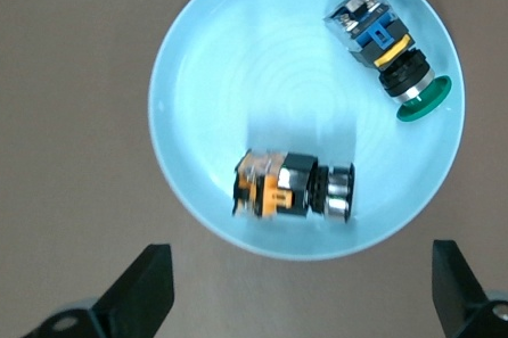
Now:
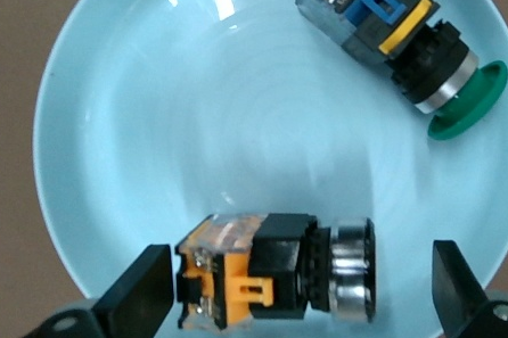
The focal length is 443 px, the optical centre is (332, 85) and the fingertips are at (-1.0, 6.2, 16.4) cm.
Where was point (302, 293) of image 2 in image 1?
[308, 202]
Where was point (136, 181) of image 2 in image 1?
[204, 120]
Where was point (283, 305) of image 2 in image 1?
[296, 207]
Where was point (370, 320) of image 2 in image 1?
[346, 222]
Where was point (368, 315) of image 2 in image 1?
[345, 220]
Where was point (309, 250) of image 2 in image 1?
[314, 178]
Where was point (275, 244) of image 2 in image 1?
[294, 172]
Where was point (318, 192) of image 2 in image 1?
[321, 142]
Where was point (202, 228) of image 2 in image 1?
[247, 157]
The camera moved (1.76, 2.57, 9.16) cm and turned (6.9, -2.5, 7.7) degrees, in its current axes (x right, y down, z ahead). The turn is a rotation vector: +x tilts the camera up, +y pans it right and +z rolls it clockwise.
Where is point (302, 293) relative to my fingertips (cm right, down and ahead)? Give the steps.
Same point in image 1: (308, 202)
Lens distortion: small
Without the rotation = (308, 202) rotated by (-6.9, 2.5, -7.7) degrees = (347, 262)
Shift in x = 347 − 302 = 45 px
Pixels from centre = 347 − 332 = 15 px
Depth = (focal length × move right − pixels from centre × move ahead) / shift = (443 × 1.76 − 15 × 9.16) / 45 = (779.68 − 137.4) / 45 = 642.28 / 45 = 14.3 cm
Right of the camera = (x − centre x) × depth / focal length = (302 − 332) × 14.3 / 443 = -1.0 cm
Down from the camera = (y − centre y) × depth / focal length = (293 − 85) × 14.3 / 443 = 6.7 cm
Offset = (right, down, depth) − fingertips = (-1.0, 6.7, 14.3) − (-1.0, 6.2, 16.4) = (0.0, 0.5, -2.1) cm
Between the fingers? yes
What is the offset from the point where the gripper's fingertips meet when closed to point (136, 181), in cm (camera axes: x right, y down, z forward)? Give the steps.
Same point in image 1: (204, 120)
Lens distortion: small
Without the rotation = (204, 120) rotated by (-6.9, 2.5, -7.7) degrees = (232, 189)
Shift in x = 232 − 136 = 96 px
Pixels from centre = 232 − 332 = -100 px
Depth = (focal length × move right − pixels from centre × move ahead) / shift = (443 × 1.76 − (-100) × 9.16) / 96 = (779.68 − (-916)) / 96 = 1695.68 / 96 = 17.7 cm
Right of the camera = (x − centre x) × depth / focal length = (136 − 332) × 17.7 / 443 = -7.8 cm
Down from the camera = (y − centre y) × depth / focal length = (181 − 85) × 17.7 / 443 = 3.8 cm
Offset = (right, down, depth) − fingertips = (-7.8, 3.8, 17.7) − (-1.0, 6.2, 16.4) = (-6.8, -2.4, 1.3) cm
Between the fingers? no
